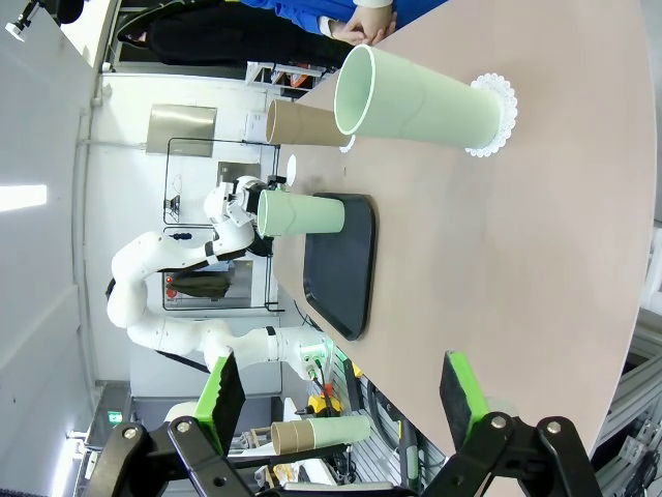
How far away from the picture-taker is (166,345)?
1.063 metres

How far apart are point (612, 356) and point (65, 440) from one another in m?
4.216

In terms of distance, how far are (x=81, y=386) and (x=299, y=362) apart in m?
3.860

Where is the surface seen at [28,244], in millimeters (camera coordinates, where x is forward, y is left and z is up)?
(2351, 2480, 115)

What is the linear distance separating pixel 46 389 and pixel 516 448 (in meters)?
3.718

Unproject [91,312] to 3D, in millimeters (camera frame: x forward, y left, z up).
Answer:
(3859, 2903, -641)

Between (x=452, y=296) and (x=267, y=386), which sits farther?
(x=267, y=386)

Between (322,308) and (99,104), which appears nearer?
(322,308)

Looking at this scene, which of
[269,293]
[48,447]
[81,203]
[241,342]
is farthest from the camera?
[269,293]

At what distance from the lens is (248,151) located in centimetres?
429.5

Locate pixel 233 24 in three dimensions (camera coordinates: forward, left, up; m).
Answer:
(1.963, 0.616, 1.454)

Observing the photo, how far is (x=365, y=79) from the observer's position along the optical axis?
1.149 feet

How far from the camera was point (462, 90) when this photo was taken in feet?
1.078

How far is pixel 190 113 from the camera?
13.083 feet

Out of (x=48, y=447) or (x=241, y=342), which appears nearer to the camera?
(x=241, y=342)

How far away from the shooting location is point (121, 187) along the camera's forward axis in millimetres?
3836

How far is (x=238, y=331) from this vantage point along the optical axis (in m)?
4.525

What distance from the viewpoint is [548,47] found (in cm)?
28.0

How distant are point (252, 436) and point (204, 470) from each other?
388.2cm

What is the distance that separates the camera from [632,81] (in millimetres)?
204

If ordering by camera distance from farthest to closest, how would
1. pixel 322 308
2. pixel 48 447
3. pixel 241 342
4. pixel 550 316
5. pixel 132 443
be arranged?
pixel 48 447 → pixel 241 342 → pixel 322 308 → pixel 550 316 → pixel 132 443

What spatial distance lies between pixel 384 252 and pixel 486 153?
0.253m

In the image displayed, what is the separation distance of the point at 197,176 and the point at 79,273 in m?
1.798
